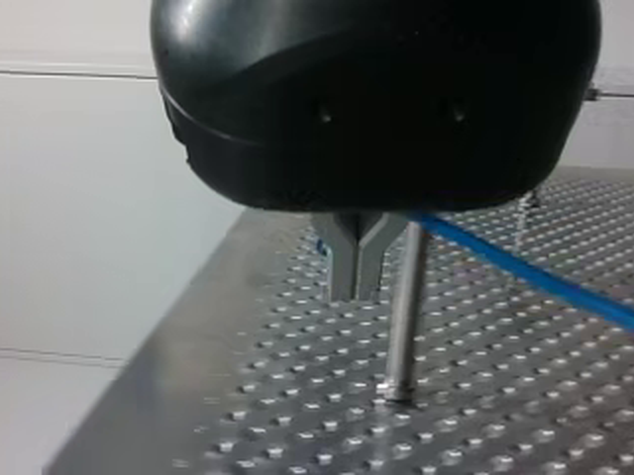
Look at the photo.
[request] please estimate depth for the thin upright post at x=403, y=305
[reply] 0.26m or so.
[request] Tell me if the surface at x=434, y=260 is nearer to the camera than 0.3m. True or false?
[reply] false
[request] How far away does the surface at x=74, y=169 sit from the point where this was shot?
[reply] It's 1.27m away.
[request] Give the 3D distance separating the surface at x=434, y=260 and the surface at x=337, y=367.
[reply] 0.16m
